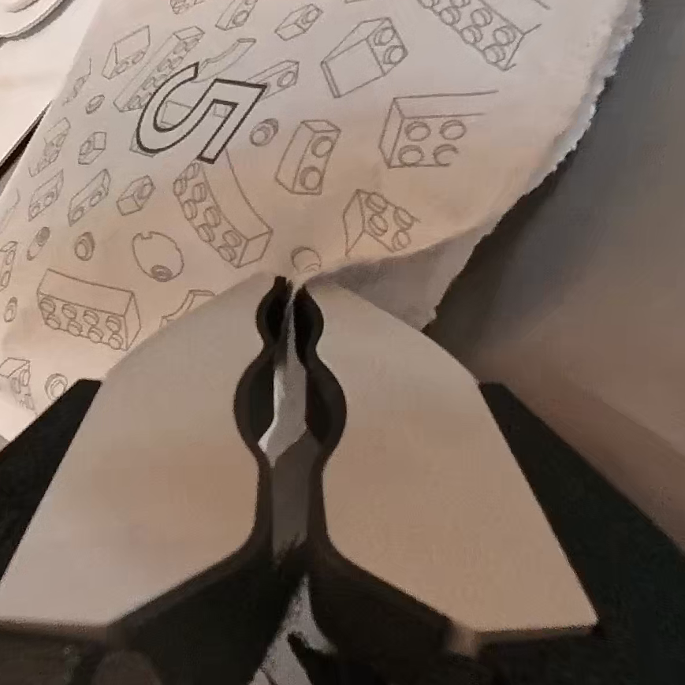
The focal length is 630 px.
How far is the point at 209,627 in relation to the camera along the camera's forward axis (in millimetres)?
70

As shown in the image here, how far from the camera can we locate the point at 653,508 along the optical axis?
4.53 inches

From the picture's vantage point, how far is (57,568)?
67 millimetres

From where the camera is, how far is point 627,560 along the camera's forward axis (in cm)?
7.4

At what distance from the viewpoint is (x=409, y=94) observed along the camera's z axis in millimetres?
126

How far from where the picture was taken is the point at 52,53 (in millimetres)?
255

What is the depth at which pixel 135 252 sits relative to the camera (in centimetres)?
14.8

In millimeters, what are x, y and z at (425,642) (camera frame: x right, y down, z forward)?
(8, 31, 68)

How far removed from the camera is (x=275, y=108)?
13.8 cm

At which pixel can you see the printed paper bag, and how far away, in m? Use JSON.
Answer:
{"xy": [314, 92], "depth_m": 0.135}

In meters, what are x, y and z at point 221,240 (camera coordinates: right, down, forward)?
(-0.028, -0.023, 0.137)
